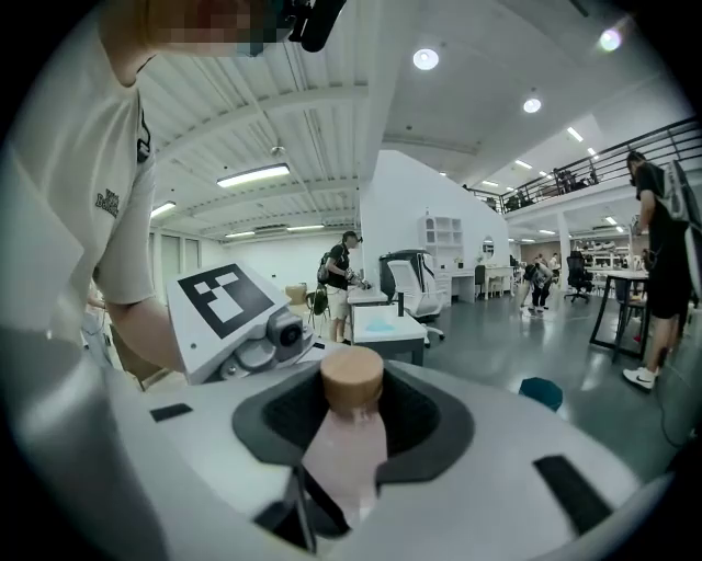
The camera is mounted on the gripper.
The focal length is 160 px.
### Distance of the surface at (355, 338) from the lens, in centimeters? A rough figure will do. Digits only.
88

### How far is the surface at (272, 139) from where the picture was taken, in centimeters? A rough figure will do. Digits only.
170

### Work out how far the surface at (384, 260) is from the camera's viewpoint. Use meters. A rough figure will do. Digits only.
2.53

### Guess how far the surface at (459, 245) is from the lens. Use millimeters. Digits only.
3428

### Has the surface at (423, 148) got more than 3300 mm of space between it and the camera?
yes

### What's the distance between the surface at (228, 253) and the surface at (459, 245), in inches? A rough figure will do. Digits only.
286

